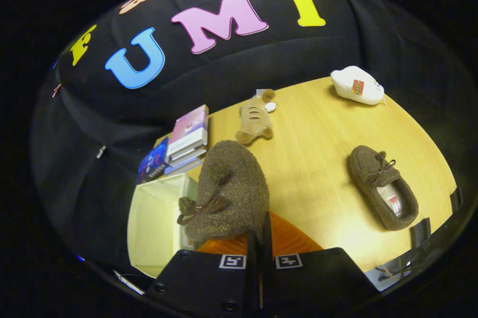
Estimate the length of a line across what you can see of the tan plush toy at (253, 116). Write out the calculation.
True size ≈ 10.4 cm
Opposite edges: (239, 116), (270, 118)
Apparent size = √((270 − 239)² + (118 − 116)²) = 31 px
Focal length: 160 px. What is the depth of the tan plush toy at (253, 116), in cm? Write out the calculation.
Depth = focal length × true size / apparent size = 160 × 10.4 / 31 = 53.7 cm
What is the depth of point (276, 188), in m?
0.38
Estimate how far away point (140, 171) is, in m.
0.60
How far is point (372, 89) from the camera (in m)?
0.36
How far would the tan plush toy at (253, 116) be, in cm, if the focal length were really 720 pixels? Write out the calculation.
Depth = focal length × true size / apparent size = 720 × 10.4 / 31 = 241.5 cm
